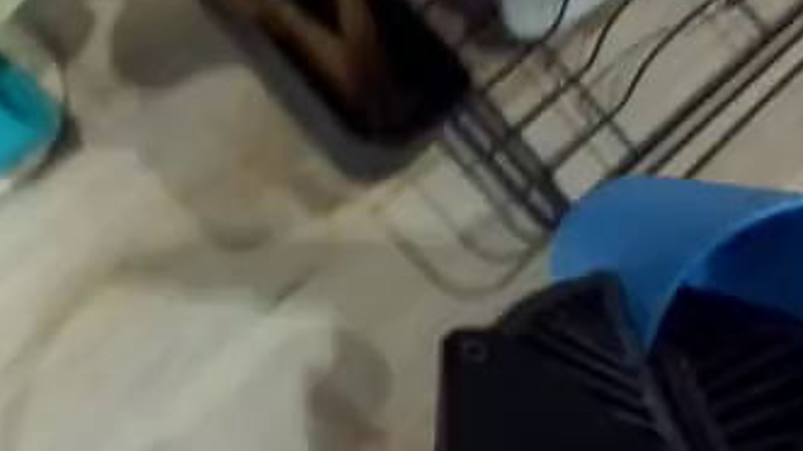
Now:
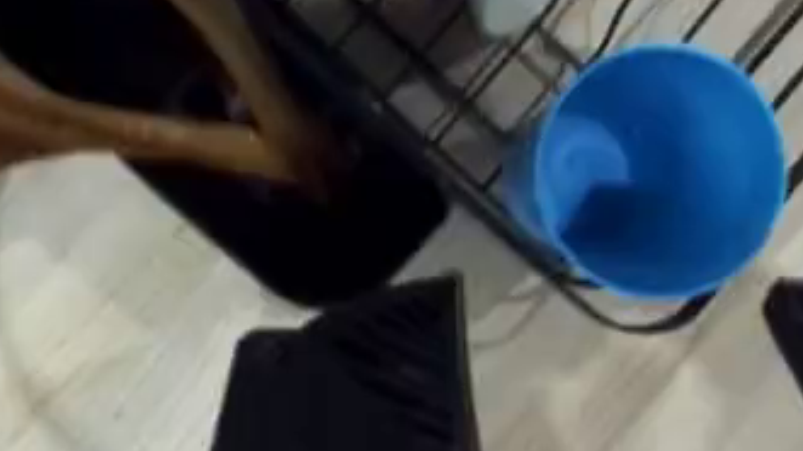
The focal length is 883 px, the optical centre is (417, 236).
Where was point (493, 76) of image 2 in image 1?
[499, 81]
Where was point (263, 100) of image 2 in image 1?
[350, 11]
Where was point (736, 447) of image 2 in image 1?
hidden
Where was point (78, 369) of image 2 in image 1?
[147, 256]
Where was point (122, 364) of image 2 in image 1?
[183, 258]
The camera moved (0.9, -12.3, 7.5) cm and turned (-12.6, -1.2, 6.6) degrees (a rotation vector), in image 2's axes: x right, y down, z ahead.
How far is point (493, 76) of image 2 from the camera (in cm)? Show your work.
Match in image 1: (499, 81)
Lens distortion: small
Corrected for the turn = (499, 81) rotated by (12.6, 1.2, -6.6) degrees = (493, -141)
Shift in y = -141 − 76 = -217 px
Pixels from centre = -141 − 236 = -377 px
Depth = (focal length × move down − pixels from centre × move ahead) ÷ shift = (883 × (-12.3) − (-377) × 7.5) ÷ (-217) = (-10860.9 − (-2827.5)) ÷ (-217) = -8033.4 ÷ (-217) = 37.0 cm
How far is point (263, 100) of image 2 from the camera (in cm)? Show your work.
Match in image 1: (350, 11)
Lens distortion: small
Corrected for the turn = (350, 11) rotated by (12.6, 1.2, -6.6) degrees = (324, -201)
Shift in y = -201 − 100 = -301 px
Pixels from centre = -201 − 236 = -437 px
Depth = (focal length × move down − pixels from centre × move ahead) ÷ shift = (883 × (-12.3) − (-437) × 7.5) ÷ (-301) = (-10860.9 − (-3277.5)) ÷ (-301) = -7583.4 ÷ (-301) = 25.2 cm
